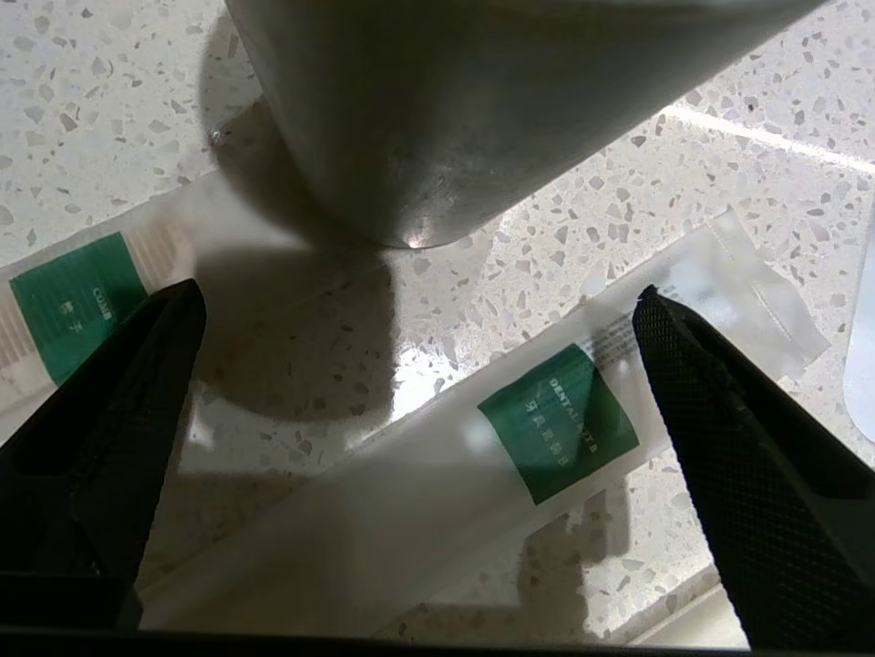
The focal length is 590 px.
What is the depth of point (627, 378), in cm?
13.5
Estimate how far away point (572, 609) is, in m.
0.142
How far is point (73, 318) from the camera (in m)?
0.139
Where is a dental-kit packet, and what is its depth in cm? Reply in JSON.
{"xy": [559, 420], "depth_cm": 13.2}
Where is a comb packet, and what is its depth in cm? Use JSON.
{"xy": [77, 307], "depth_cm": 14.0}
